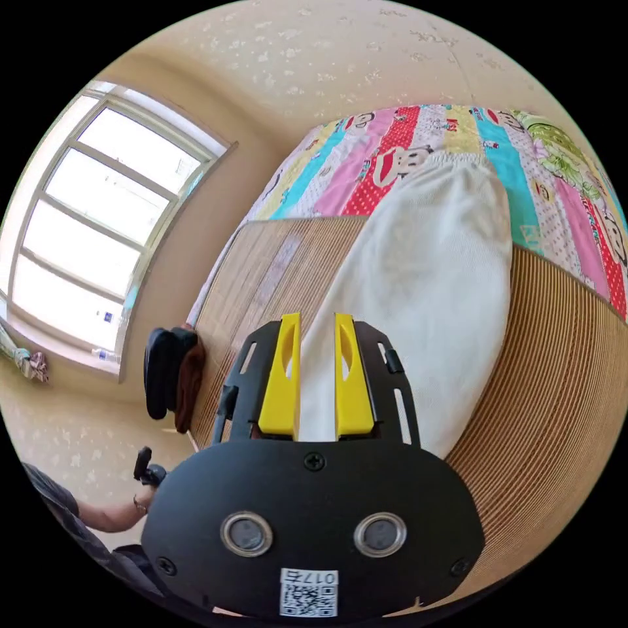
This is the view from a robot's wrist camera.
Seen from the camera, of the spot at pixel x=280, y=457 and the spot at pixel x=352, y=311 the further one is the spot at pixel x=352, y=311.
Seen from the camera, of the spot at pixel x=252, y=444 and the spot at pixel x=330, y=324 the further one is the spot at pixel x=330, y=324.
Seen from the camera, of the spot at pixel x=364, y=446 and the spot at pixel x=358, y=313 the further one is the spot at pixel x=358, y=313.
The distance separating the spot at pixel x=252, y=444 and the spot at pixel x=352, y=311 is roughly 22.9 cm.
